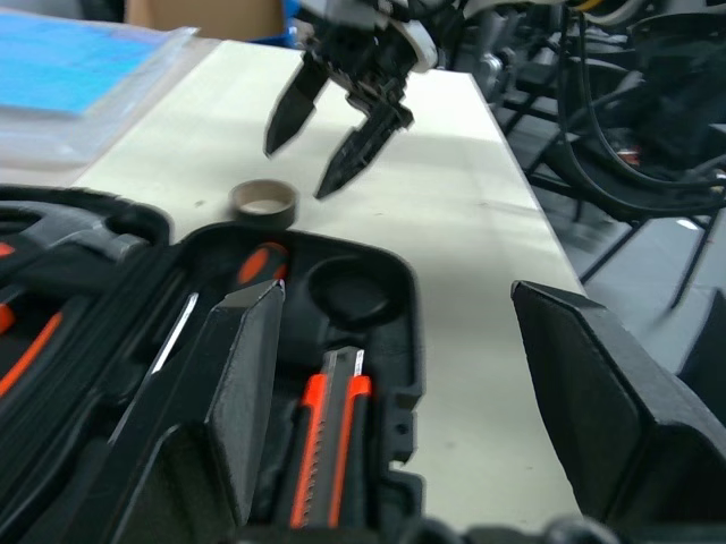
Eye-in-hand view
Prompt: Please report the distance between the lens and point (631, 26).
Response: 299 mm.

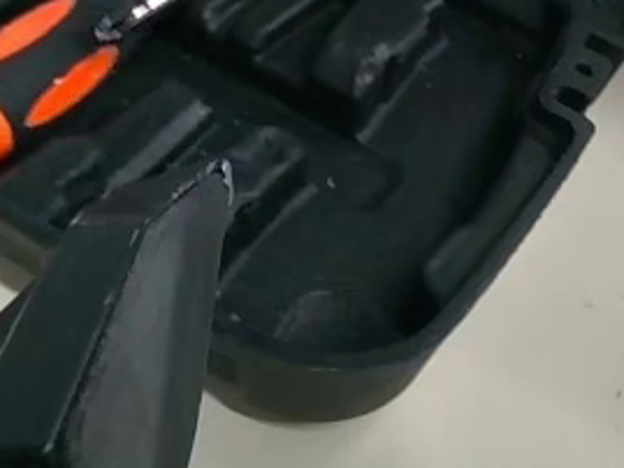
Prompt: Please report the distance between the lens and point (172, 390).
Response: 85 mm.

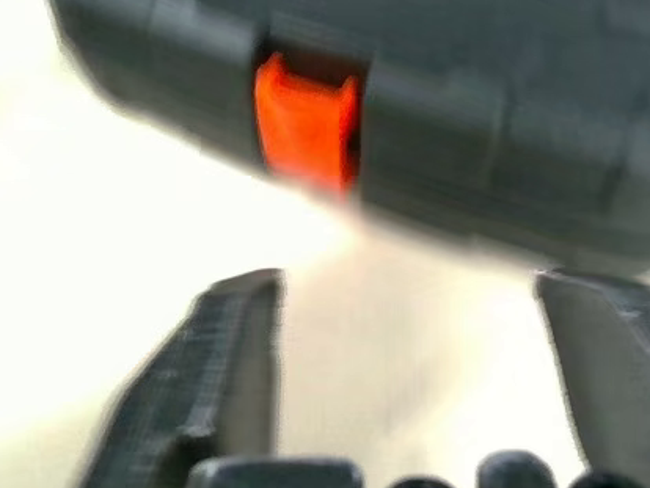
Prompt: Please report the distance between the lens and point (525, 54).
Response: 163 mm.

